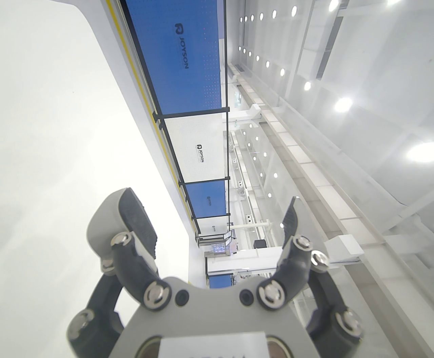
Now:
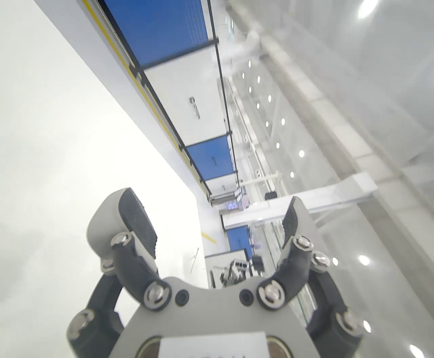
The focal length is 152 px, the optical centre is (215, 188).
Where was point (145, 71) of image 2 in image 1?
[165, 119]
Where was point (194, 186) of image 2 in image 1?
[186, 222]
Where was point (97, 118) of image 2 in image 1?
[134, 163]
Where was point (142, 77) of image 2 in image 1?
[161, 123]
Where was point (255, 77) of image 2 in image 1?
[254, 136]
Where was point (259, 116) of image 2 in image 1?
[255, 167]
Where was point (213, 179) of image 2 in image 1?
[205, 218]
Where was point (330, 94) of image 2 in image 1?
[316, 160]
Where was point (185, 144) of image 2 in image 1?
[185, 181]
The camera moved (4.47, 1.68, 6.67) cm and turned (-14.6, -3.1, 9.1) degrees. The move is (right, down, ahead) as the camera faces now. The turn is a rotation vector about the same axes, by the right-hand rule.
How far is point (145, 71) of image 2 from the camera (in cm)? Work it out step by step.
In image 1: (165, 119)
Lens distortion: small
Corrected for the turn = (165, 119) rotated by (14.6, 3.1, -9.1) degrees = (152, 77)
Shift in x = 152 − 145 = 7 px, too small to triangulate
Depth by eye ≈ 168.6 cm
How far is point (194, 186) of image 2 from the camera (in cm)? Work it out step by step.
In image 1: (186, 222)
Lens distortion: small
Corrected for the turn = (186, 222) rotated by (14.6, 3.1, -9.1) degrees = (198, 186)
Shift in x = 198 − 194 = 4 px, too small to triangulate
Depth by eye ≈ 314.2 cm
